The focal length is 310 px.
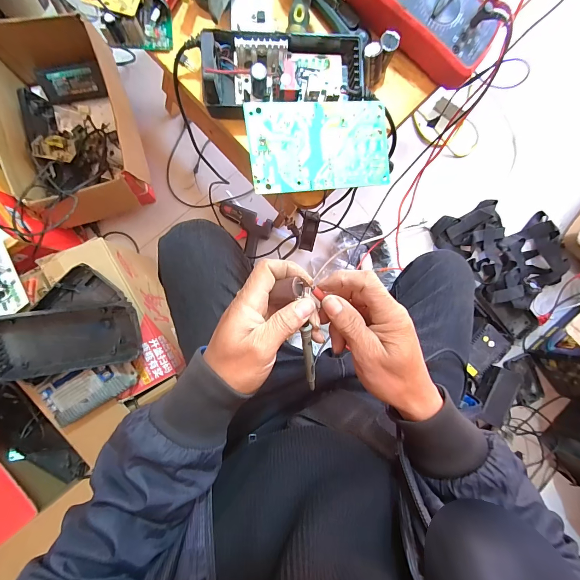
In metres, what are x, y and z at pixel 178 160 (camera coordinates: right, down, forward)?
(-0.323, -0.374, 0.918)

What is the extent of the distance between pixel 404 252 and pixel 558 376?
59.3 centimetres

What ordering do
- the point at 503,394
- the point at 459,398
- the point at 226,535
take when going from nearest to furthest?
the point at 226,535
the point at 459,398
the point at 503,394

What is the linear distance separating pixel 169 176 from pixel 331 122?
0.713 m

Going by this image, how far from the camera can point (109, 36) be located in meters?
0.358

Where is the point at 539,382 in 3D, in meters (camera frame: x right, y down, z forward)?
(0.804, 0.298, 0.954)

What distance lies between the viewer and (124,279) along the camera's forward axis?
0.617 metres

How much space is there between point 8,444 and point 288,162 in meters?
0.904

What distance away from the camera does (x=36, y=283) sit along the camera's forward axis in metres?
0.586

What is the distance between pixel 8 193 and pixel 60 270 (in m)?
0.279

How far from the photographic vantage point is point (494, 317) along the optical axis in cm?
93.9

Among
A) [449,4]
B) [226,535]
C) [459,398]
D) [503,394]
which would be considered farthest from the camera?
[503,394]

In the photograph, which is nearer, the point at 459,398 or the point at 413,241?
the point at 459,398

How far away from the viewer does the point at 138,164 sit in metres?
0.766

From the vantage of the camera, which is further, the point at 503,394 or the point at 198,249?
the point at 503,394

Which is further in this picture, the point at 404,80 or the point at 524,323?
the point at 524,323

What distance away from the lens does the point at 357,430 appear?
381 millimetres

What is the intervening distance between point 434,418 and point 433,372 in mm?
251

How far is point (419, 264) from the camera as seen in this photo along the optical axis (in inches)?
23.48

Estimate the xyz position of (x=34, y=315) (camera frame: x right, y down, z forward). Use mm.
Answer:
(-413, 43, 504)

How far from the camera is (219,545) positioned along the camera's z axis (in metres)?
0.244

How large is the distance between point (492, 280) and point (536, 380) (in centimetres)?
37.2

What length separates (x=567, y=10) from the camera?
1.211 meters
